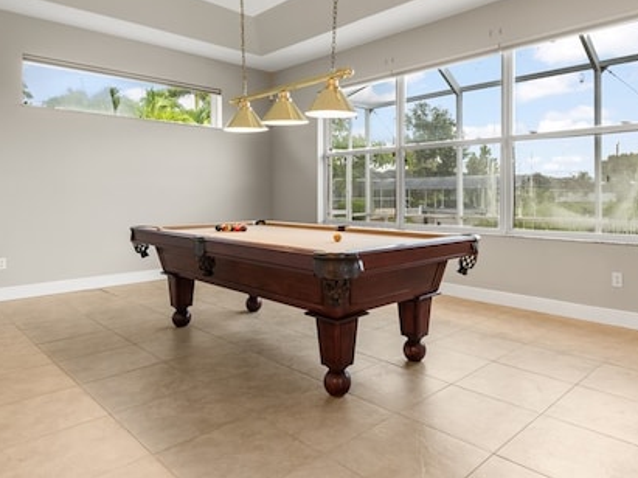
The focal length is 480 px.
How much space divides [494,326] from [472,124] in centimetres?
214

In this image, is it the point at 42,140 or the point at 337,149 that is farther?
the point at 337,149

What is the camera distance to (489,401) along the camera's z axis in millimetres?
2431

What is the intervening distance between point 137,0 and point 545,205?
14.9 feet

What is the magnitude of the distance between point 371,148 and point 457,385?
3.74 meters

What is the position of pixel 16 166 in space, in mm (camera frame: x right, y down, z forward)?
(-3052, -740, 4910)

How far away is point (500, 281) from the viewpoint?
178 inches

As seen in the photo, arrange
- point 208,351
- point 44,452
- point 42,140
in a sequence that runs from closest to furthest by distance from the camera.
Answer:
point 44,452 → point 208,351 → point 42,140

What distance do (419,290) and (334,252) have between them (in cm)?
84

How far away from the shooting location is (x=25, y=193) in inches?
196

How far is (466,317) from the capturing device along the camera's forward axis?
4062 mm

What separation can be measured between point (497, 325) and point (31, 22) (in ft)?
17.6

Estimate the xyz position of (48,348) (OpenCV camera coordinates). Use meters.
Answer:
(-1.85, 0.74, 3.39)

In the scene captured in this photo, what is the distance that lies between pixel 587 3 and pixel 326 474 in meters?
4.04

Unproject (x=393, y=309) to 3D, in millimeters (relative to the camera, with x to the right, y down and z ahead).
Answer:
(688, 638, 4351)

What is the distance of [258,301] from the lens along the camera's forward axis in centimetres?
442

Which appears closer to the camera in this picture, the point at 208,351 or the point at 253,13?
the point at 208,351

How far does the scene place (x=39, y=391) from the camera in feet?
8.71

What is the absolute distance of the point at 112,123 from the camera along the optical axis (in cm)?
552

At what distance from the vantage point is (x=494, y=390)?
2.56 meters

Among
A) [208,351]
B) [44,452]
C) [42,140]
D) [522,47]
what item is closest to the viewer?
[44,452]

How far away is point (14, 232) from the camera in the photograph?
4.93 m

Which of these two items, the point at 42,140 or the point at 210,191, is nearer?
the point at 42,140
